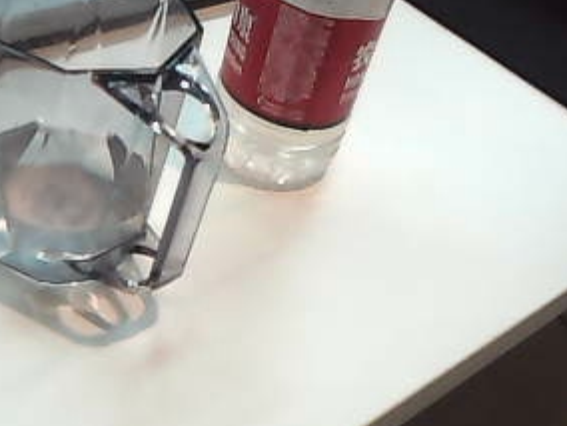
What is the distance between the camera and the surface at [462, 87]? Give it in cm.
53.9cm

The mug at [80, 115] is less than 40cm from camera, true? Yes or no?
yes

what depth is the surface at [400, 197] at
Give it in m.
0.445m

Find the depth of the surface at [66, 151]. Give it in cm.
29.5cm

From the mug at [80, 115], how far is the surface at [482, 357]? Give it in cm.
20.0cm

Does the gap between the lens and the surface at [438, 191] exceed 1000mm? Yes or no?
no

